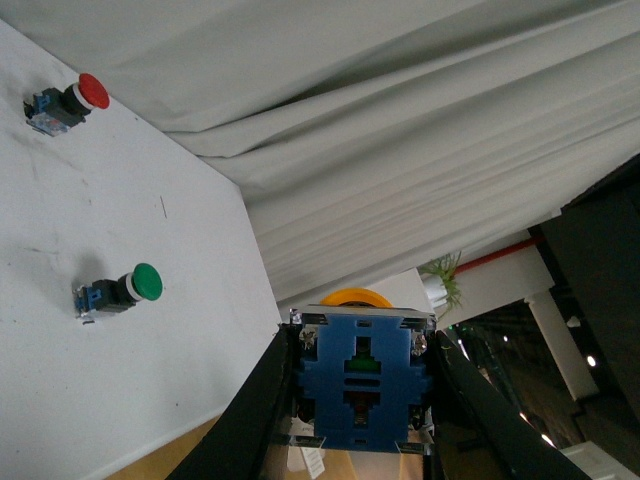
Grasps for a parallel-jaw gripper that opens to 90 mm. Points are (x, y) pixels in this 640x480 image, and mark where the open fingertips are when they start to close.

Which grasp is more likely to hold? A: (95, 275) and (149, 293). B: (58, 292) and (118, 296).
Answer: A

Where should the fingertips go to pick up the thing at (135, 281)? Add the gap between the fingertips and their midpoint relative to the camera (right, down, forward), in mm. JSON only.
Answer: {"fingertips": [[111, 263], [137, 318]], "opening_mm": 59, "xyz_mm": [-191, 44, 386]}

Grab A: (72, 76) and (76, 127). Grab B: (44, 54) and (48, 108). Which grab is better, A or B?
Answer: A

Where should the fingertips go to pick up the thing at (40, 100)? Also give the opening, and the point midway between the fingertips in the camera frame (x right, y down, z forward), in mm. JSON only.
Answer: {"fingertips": [[43, 80], [100, 127]], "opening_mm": 71, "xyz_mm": [-259, -147, 415]}

